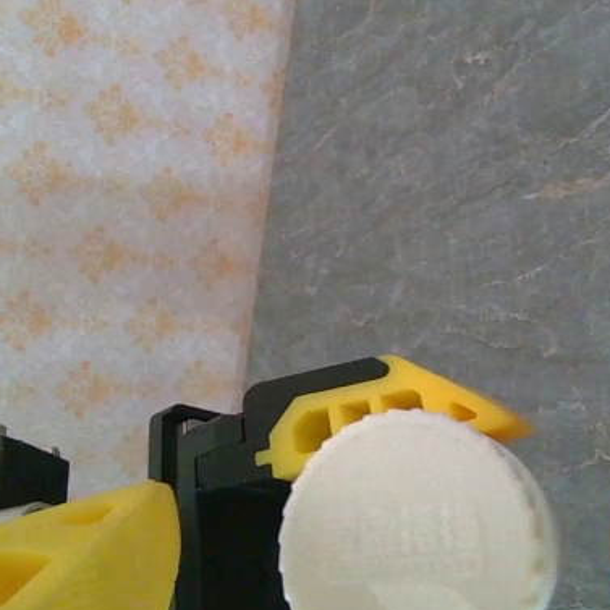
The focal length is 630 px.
### Sideways distance, fingertips to the white ribbed cap located at [423, 550] in m?
Right by 0.004 m.

### Gripper vs the white ribbed cap located at [423, 550] in the camera picture: move up or move down to point straight at it?
a. down
b. up
a

### depth from camera for the white ribbed cap located at [423, 550]
a. 0.180 m
b. 0.323 m
c. 0.100 m
c

